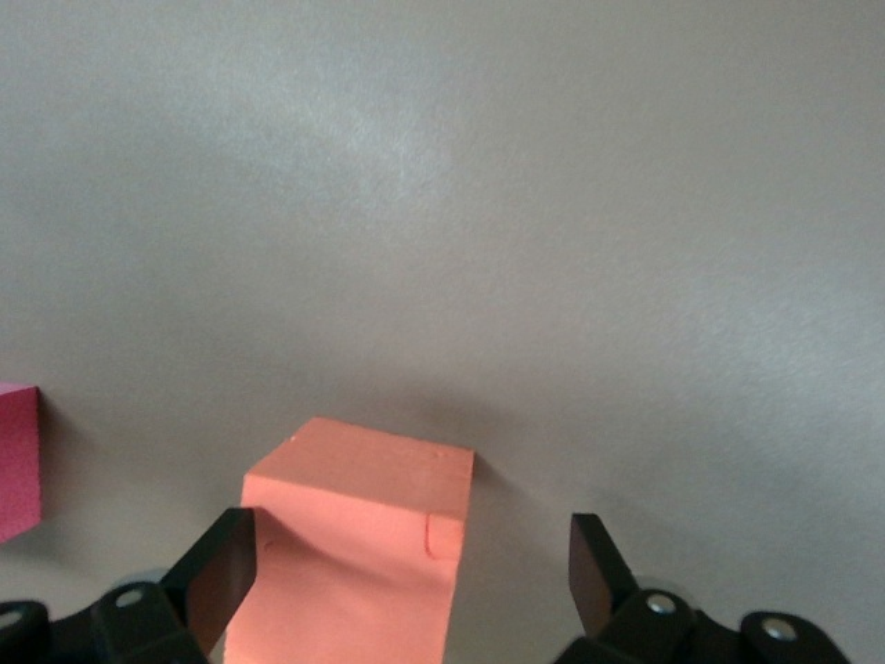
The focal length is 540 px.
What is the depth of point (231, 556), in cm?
13.4
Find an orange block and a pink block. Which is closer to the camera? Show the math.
Orange block: pixel (361, 515), depth ~ 14.4 cm
Pink block: pixel (20, 443), depth ~ 21.0 cm
Comparison: 14.4 < 21.0
Answer: orange block
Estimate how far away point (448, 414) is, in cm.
19.8
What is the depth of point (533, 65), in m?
0.180
